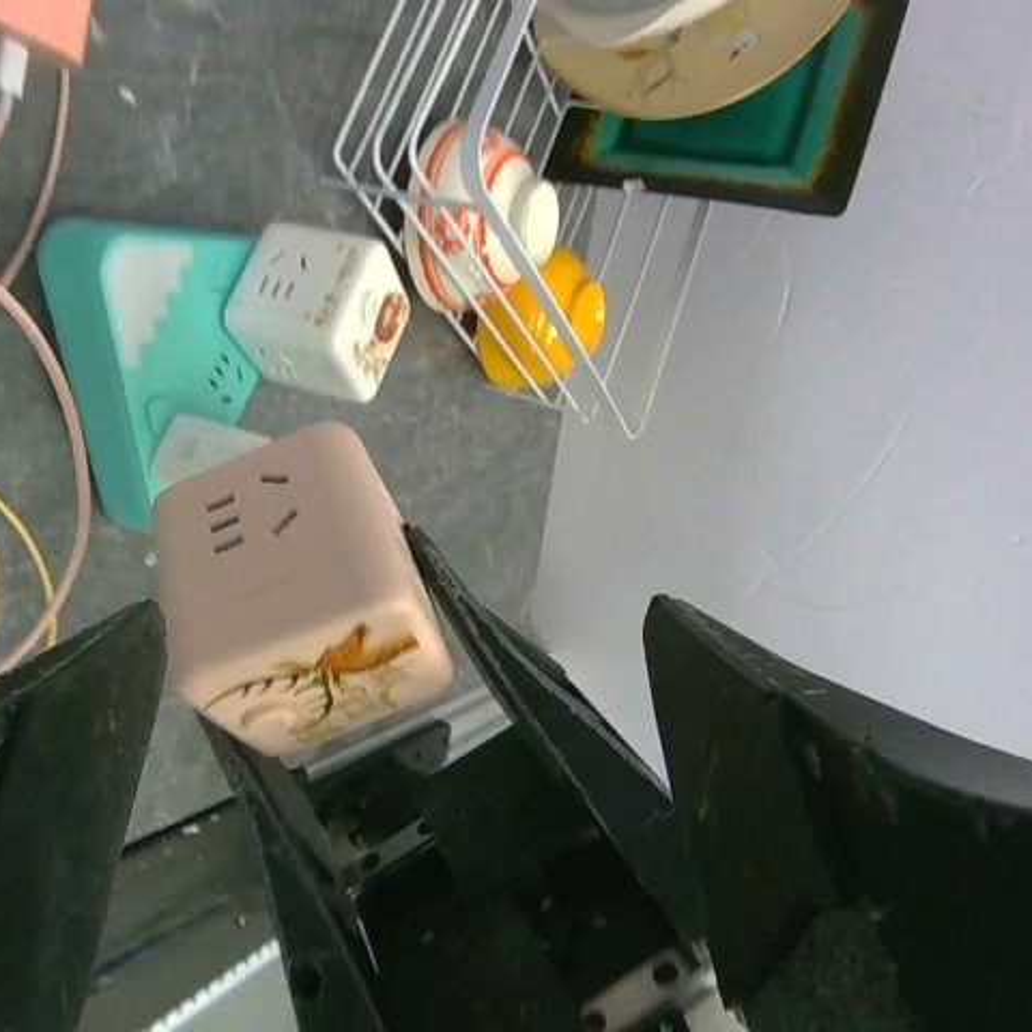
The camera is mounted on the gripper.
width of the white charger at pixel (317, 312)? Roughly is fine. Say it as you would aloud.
Eight centimetres.
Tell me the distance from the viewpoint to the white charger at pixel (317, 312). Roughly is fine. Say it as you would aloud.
Thirty-four centimetres.
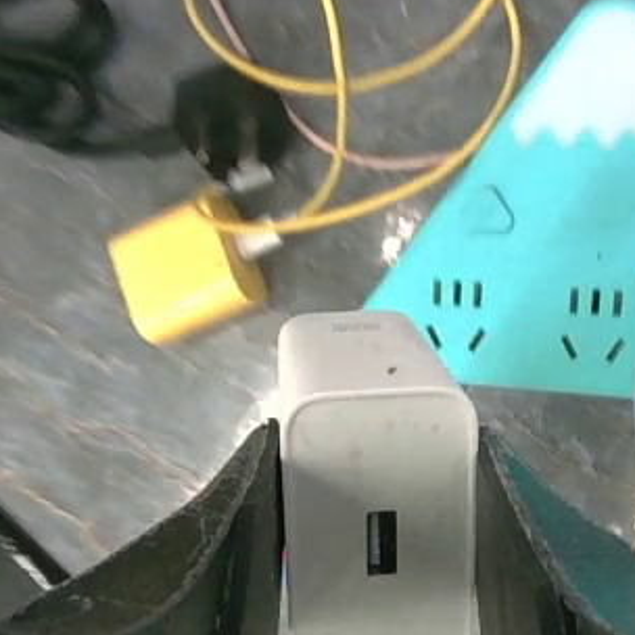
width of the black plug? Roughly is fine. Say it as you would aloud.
Four centimetres.
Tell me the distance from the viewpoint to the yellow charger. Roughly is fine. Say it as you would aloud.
Twenty-eight centimetres.
